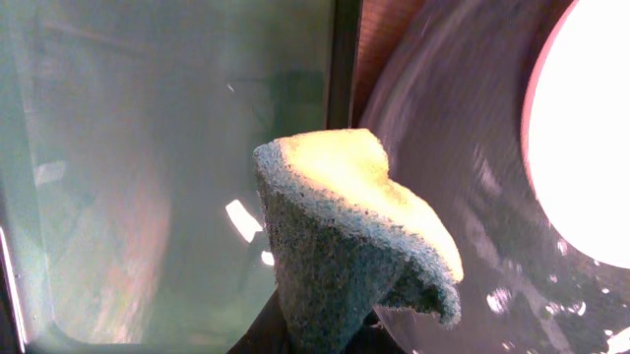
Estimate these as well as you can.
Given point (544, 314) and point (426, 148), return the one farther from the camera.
point (544, 314)
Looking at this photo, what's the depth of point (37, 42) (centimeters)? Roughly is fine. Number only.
16
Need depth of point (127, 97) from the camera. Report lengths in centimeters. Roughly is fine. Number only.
17
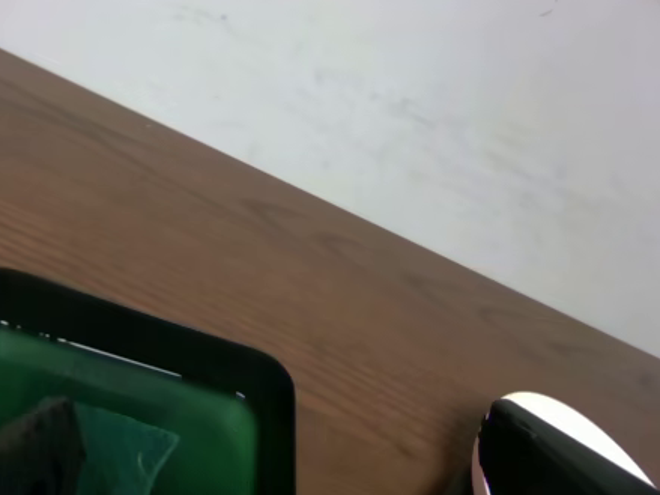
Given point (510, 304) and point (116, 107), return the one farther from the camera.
point (510, 304)
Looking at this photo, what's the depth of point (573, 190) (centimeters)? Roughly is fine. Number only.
59
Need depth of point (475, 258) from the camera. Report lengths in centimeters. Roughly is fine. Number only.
63
